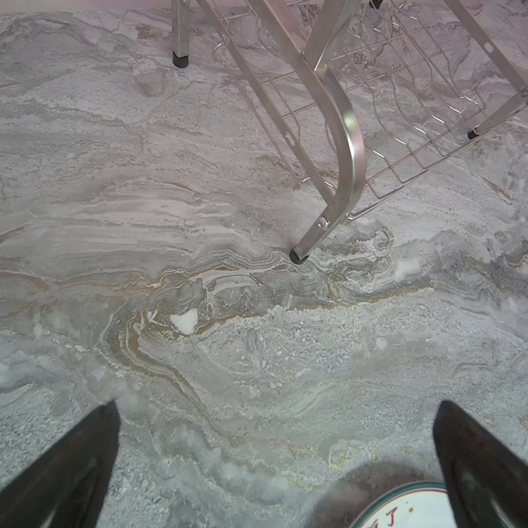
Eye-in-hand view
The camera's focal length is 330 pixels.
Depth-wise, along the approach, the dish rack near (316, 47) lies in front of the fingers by 13.1 centimeters.
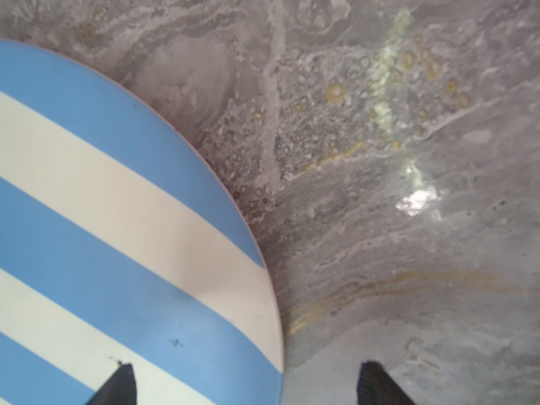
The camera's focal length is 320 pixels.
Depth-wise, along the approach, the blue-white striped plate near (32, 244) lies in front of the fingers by 4.0 centimeters.
